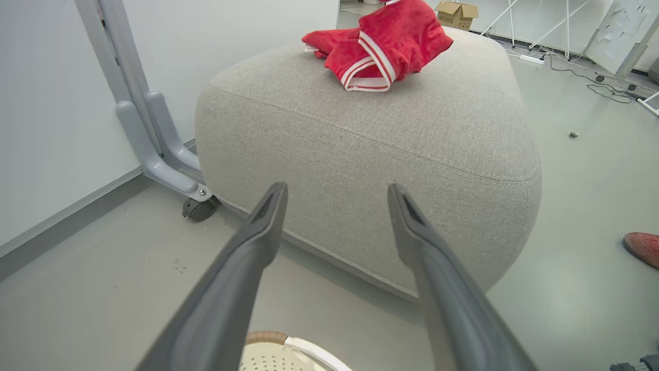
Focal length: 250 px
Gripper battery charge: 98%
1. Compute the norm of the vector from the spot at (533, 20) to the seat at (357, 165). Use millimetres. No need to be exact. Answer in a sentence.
It comes to 3298 millimetres.
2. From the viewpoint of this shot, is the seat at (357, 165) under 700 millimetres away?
Yes
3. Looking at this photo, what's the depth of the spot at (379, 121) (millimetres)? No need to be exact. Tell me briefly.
327 millimetres or so.
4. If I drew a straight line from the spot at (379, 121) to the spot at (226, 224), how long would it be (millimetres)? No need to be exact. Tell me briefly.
Around 441 millimetres.
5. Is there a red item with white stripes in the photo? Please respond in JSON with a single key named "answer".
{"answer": "yes"}
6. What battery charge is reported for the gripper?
98%
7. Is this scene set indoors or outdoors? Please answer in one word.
Indoors
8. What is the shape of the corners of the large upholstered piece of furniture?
The corners are rounded.
